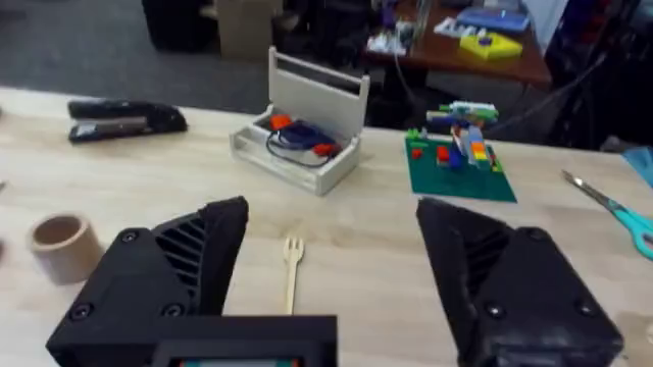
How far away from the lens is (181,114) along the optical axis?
26.13 inches

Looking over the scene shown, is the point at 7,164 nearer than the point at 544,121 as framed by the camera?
Yes

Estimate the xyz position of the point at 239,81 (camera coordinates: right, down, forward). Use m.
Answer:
(-0.718, -0.764, 2.930)

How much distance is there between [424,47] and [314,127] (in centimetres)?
101.1

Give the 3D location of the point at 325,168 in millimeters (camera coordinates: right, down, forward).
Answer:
(-7, -14, 541)

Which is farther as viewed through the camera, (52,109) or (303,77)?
(52,109)

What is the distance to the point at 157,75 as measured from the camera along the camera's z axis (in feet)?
9.529

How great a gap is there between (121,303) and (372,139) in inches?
23.88

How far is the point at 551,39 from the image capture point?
2.630m

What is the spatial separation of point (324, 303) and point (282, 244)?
0.101 m

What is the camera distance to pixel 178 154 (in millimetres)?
615

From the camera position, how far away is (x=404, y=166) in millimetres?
626

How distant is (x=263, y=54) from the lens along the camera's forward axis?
3245 mm

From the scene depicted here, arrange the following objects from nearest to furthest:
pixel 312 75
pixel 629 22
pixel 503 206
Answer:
pixel 503 206
pixel 312 75
pixel 629 22

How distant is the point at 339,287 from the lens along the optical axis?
42.8 centimetres

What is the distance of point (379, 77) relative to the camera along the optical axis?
9.188ft

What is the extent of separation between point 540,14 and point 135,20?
3.805m

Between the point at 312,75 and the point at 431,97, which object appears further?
the point at 431,97

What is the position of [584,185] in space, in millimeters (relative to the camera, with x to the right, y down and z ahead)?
(410, 11, 604)

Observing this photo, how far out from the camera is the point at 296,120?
2.103 feet

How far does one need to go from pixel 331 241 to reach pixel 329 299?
0.283 ft

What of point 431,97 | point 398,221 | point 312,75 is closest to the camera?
point 398,221

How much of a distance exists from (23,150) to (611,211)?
3.025ft
